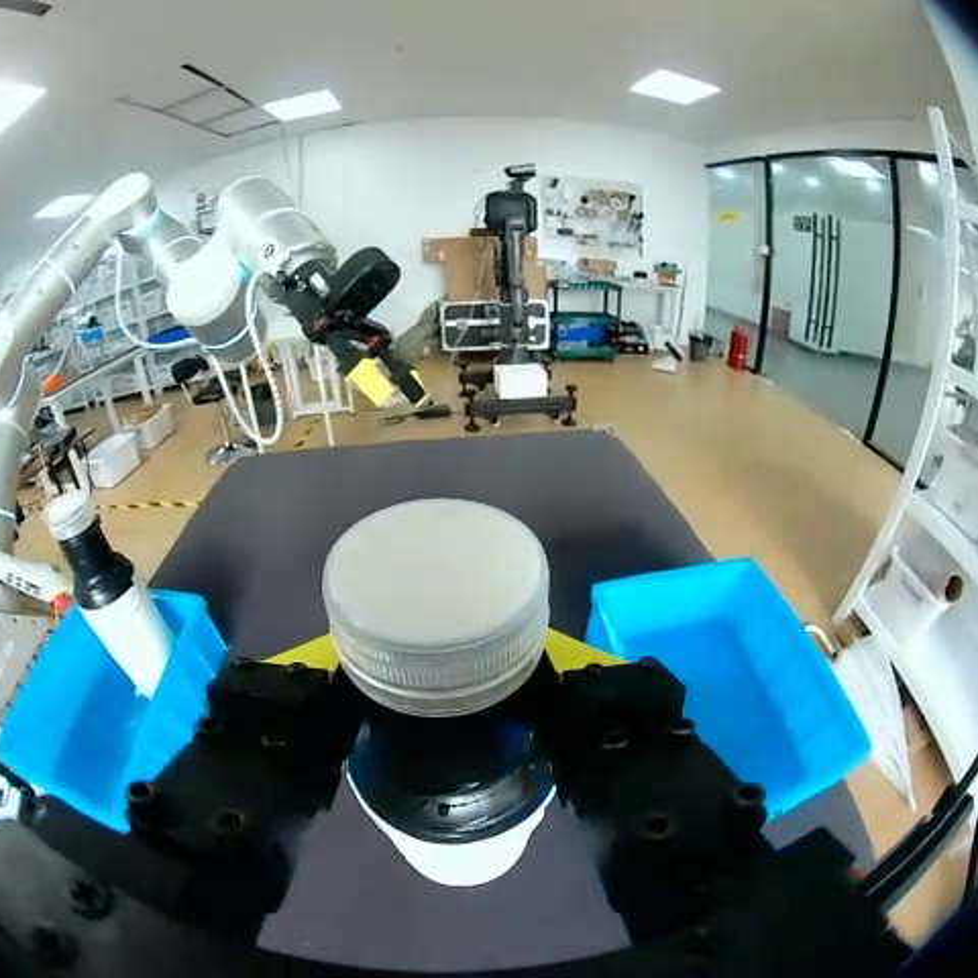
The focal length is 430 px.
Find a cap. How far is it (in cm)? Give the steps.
Location: (439, 591)
Edge pixels: (324, 609), (549, 609)
Size in pixels = 549 - 324 = 225 px
Actual size ≈ 4.2 cm
Distance = focal length * actual size / size in pixels = 430 * 4.2 / 225 = 8.0 cm
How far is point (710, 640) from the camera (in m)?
0.335
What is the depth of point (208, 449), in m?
2.478
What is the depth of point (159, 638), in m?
0.272
